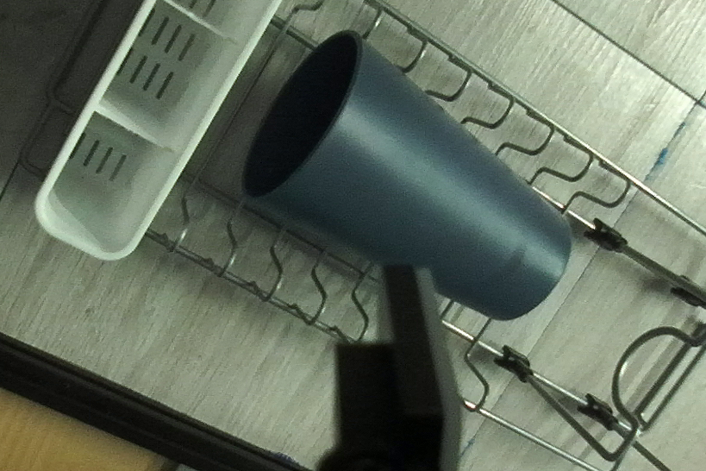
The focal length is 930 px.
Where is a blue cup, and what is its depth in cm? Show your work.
Position in the image: (370, 170)
Edges: (277, 96), (535, 306)
Apparent size = sqrt((535 - 277)^2 + (306 - 96)^2) = 333 px
Actual size ≈ 15.4 cm
Distance = focal length * actual size / apparent size = 930 * 15.4 / 333 = 43.0 cm
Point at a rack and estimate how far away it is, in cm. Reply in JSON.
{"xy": [313, 280], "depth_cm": 51.1}
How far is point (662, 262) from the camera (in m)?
0.552
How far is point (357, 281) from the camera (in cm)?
51.3
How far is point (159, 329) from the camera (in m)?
0.504
